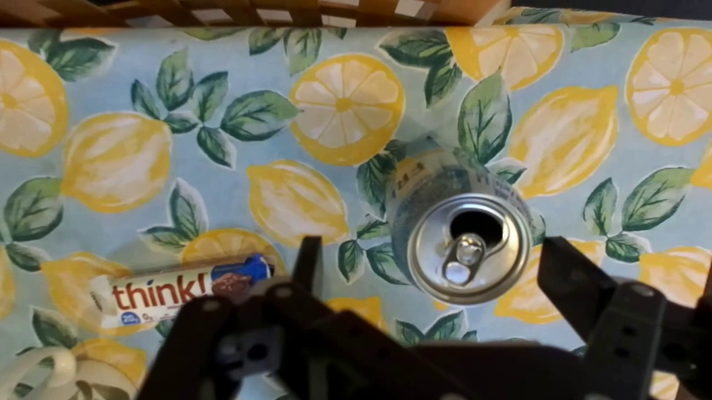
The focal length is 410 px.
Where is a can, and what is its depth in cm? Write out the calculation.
Location: (458, 215)
Edges: (421, 289), (486, 169)
Apparent size = √((486 - 421)² + (289 - 169)²) = 136 px
Physical size ≈ 6.2 cm
Depth = focal length × physical size / apparent size = 410 × 6.2 / 136 = 18.7 cm
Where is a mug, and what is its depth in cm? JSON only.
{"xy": [80, 376], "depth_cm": 32.0}
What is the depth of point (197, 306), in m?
0.105
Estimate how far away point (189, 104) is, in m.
0.281
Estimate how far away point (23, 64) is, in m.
0.276
